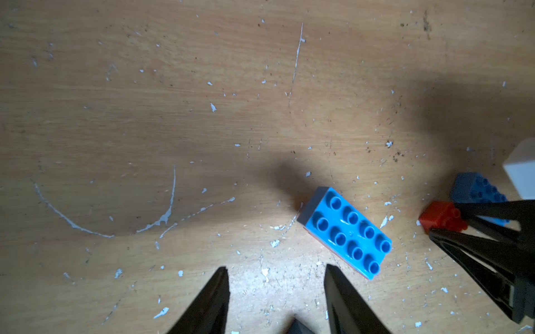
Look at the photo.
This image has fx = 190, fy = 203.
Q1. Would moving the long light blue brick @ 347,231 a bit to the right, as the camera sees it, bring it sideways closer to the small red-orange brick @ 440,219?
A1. Yes.

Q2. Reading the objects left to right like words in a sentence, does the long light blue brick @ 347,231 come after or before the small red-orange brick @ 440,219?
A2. Before.

